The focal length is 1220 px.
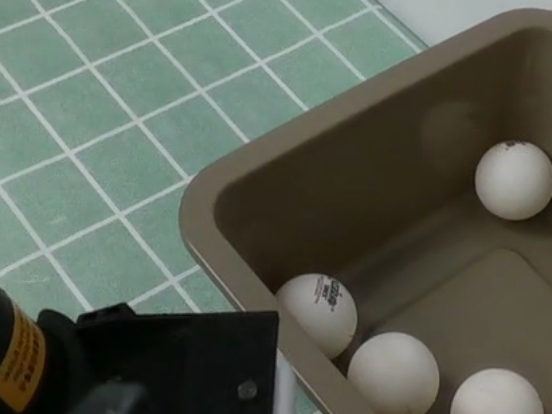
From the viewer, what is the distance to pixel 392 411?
1.770ft

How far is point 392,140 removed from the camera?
0.584 m

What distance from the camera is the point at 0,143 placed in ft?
2.145

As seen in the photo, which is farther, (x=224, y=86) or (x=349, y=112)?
(x=224, y=86)

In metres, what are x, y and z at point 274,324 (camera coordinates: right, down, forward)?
(0.000, 0.037, 0.388)

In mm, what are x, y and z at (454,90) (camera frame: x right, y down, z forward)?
(87, -57, 589)

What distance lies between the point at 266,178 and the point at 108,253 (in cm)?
10.6

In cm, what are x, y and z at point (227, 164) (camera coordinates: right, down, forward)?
(-2.1, -1.9, 54.2)

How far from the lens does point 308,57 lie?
704mm

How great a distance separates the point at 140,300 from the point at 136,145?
0.325 feet

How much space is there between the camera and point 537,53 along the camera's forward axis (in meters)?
0.598

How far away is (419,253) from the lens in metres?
0.614

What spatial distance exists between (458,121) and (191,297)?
0.158 metres

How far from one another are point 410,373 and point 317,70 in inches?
8.75

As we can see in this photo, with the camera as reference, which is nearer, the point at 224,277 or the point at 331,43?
the point at 224,277

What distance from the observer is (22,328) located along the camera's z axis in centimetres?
38.3

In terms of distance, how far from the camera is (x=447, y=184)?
2.061ft

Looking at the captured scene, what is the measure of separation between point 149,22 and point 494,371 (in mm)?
305

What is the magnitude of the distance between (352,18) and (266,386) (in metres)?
0.392

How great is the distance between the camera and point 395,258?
2.011 ft
